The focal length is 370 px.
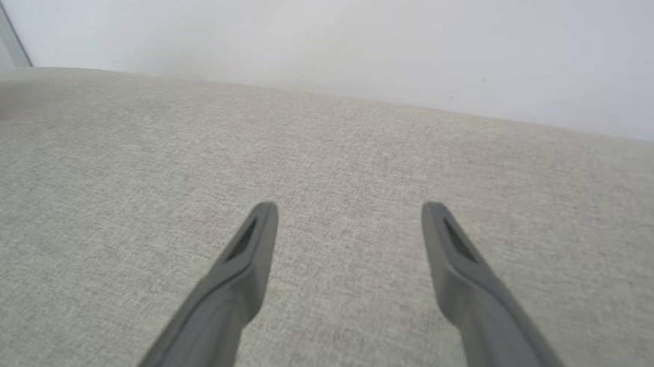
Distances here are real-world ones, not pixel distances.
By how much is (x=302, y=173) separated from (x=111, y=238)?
0.355 ft

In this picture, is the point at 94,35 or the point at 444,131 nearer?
the point at 444,131

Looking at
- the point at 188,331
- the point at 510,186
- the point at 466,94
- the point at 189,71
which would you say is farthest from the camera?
the point at 189,71

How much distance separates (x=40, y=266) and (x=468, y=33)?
1.573 ft

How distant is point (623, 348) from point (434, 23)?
1.415ft

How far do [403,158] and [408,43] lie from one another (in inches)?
12.09

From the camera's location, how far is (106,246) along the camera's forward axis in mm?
183

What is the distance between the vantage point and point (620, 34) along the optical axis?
0.390 metres

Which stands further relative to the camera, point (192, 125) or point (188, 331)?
point (192, 125)

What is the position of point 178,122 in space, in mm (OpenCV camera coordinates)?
(-120, -49, 299)

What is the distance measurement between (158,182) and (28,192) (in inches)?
3.18

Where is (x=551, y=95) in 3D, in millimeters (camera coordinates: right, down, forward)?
(290, -114, 453)

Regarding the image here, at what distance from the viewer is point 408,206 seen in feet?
0.649

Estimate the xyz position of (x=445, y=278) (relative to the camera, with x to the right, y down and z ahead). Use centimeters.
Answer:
(2.7, 2.2, 8.2)

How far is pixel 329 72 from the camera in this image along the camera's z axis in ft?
1.824

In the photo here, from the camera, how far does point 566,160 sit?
23.8cm

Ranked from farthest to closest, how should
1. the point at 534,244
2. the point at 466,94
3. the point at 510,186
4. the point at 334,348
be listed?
the point at 466,94
the point at 510,186
the point at 534,244
the point at 334,348

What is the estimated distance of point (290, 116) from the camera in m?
0.309

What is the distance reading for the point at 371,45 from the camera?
510 mm

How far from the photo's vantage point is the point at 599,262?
159 millimetres

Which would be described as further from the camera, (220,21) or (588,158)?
(220,21)

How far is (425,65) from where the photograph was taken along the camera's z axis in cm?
49.4

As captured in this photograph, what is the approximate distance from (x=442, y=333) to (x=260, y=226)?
86 mm
